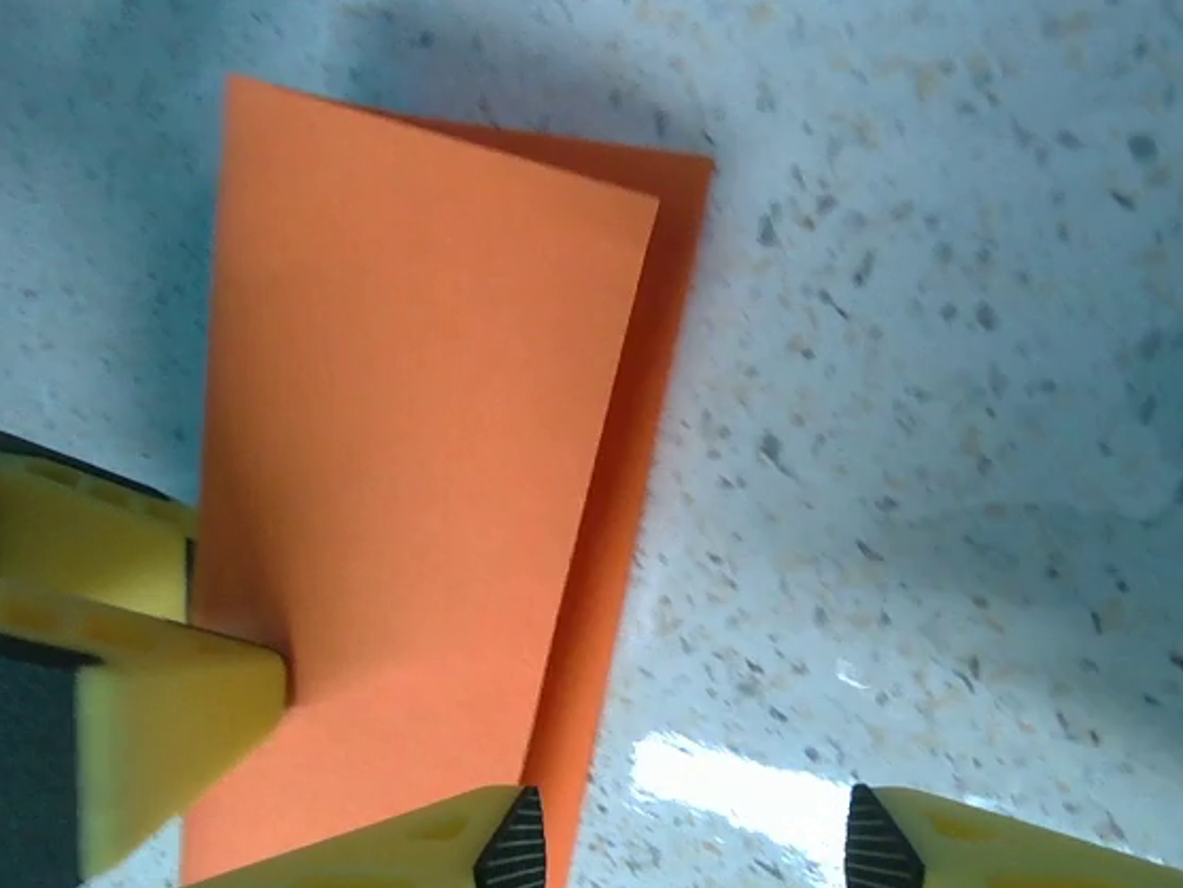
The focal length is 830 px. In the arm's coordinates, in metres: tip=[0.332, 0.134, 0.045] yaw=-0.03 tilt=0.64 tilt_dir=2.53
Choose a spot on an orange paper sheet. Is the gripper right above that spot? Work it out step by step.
Orange paper sheet: at (451, 298)
Going straight down, the gripper lands at: (829, 719)
Error right in the image ~ -0.053 m
Error up in the image ~ 0.063 m
Image right, in the arm's axes = (cos(yaw), sin(yaw)) = (cos(-0.03), sin(-0.03)) = (1.000, -0.030)
Image up, in the arm's axes = (-sin(yaw), cos(yaw)) = (0.030, 1.000)
Move = error right * image right + error up * image up = -0.053 * (1.000, -0.030) + 0.063 * (0.030, 1.000) = (-0.051, 0.065) m
Goal = tip + move = (0.332, 0.134) + (-0.051, 0.065) = (0.281, 0.199) m
Distance to move = sqrt((-0.051)**2 + 0.065**2) = 0.083 m
Lined up (within 0.02 m)? 0.083 >= 0.02, so no
